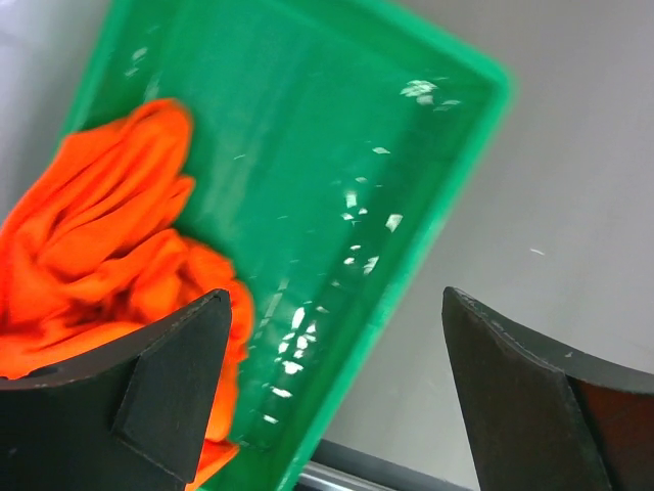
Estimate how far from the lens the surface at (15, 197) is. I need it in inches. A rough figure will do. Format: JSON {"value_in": 12}
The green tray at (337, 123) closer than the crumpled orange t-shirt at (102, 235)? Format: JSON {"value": false}
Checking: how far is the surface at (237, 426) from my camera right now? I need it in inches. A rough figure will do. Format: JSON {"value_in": 14}
